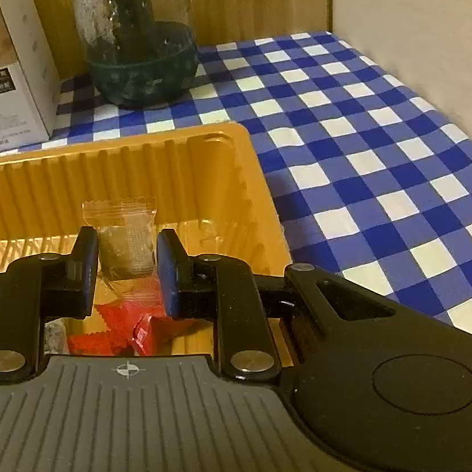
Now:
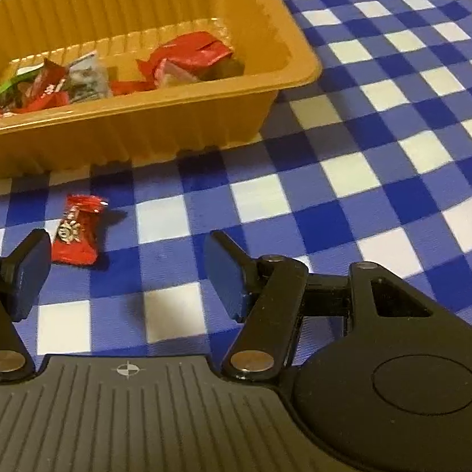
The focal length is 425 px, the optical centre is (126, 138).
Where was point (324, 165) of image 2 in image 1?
hidden
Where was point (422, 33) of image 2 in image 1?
[453, 241]
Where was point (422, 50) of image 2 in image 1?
[451, 270]
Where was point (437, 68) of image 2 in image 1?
[465, 298]
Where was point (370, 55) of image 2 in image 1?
[390, 286]
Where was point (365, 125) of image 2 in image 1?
hidden
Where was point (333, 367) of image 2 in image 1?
on the gripper
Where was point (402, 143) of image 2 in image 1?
hidden
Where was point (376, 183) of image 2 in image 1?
out of view
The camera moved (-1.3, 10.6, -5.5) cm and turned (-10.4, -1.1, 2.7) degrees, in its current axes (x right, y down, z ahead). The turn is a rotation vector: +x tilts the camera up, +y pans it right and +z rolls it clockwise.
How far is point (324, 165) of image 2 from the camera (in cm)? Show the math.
In image 1: hidden, so can't triangulate
Depth ≈ 22.2 cm
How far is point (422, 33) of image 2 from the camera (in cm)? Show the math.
In image 1: (453, 241)
Lens distortion: too large to triangulate
Depth ≈ 28.2 cm
